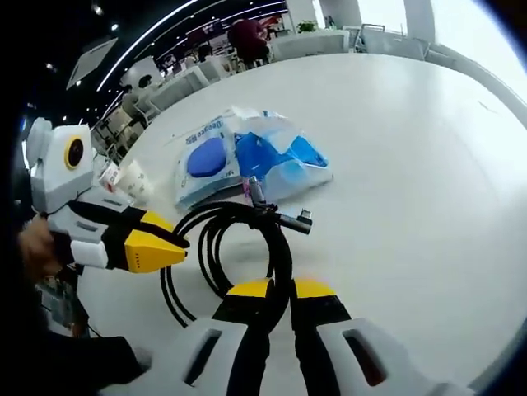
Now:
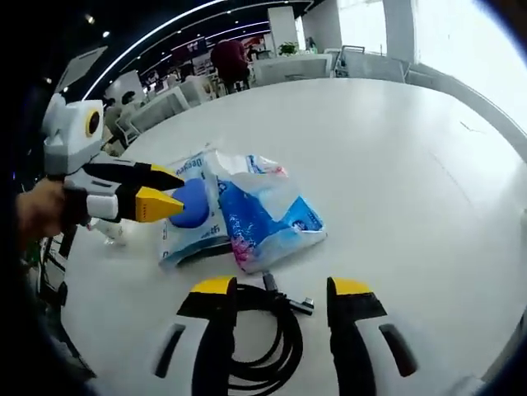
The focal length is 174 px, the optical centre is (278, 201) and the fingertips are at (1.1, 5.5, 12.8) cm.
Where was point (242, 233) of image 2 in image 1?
[252, 171]
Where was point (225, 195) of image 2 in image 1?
[240, 145]
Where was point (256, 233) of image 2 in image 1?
[264, 170]
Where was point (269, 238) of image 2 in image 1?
[274, 170]
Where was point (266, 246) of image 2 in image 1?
[271, 178]
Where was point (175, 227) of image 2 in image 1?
[194, 177]
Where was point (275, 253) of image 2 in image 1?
[281, 188]
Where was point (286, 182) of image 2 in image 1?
[292, 126]
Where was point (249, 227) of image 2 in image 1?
[259, 166]
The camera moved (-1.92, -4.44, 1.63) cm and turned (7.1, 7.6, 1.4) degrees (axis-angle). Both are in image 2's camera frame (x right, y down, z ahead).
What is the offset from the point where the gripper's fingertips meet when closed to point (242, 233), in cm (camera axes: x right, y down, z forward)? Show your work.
In image 1: (252, 171)
Lens distortion: small
With the camera's turn undone = (252, 171) rotated by (-7.1, -7.6, -1.4) degrees = (228, 193)
Disparity in y = 193 - 233 = -40 px
Pixels from centre = 193 - 201 = -8 px
Depth = (focal length × move down - pixels from centre × move ahead) / disparity = (174 × (-4.44) - (-8) × 1.63) / (-40) = (-772.56 - (-13.04)) / (-40) = -759.52 / (-40) = 19.0 cm
Right of the camera = (x - centre x) × depth / focal length = (242 - 278) × 19.0 / 174 = -3.9 cm
Down from the camera = (y - centre y) × depth / focal length = (233 - 201) × 19.0 / 174 = 3.5 cm
From the fingertips = (right, down, depth) - fingertips = (-3.9, 3.5, 19.0) - (1.1, 5.5, 12.8) = (-5.0, -2.0, 6.2) cm
Between the fingers? no
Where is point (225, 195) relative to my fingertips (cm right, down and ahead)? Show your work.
In image 1: (240, 145)
Lens distortion: too large to triangulate
Depth ≈ 22.6 cm
Right of the camera ≈ -7.1 cm
Down from the camera ≈ -0.7 cm
From the fingertips = (right, down, depth) - fingertips = (-7.1, -0.7, 22.6) - (1.1, 5.5, 12.8) = (-8.2, -6.2, 9.8) cm
Between the fingers? no
